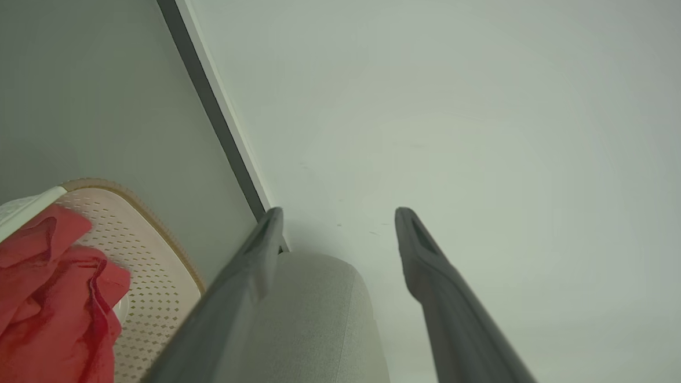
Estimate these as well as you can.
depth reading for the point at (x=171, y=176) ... 23 inches
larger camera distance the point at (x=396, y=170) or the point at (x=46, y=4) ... the point at (x=396, y=170)
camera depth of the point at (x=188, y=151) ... 24 inches
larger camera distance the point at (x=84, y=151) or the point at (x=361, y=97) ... the point at (x=361, y=97)
